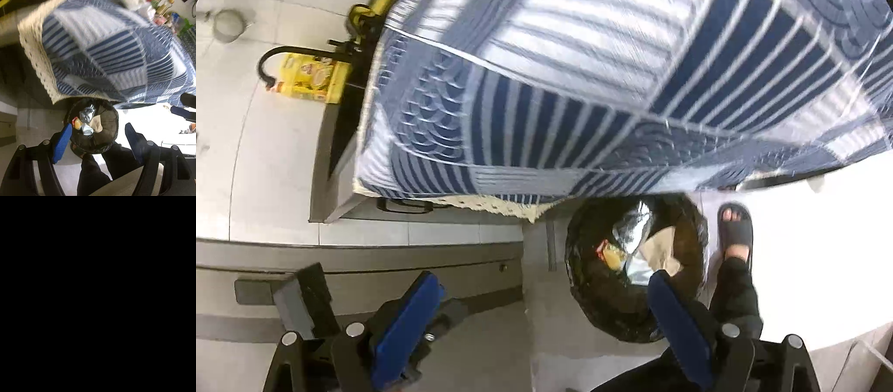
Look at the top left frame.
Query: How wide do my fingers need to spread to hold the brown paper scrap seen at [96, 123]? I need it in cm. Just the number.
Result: 5.9
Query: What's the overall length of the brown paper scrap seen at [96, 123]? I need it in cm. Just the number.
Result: 8.3
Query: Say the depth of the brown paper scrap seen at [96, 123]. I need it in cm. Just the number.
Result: 46.3
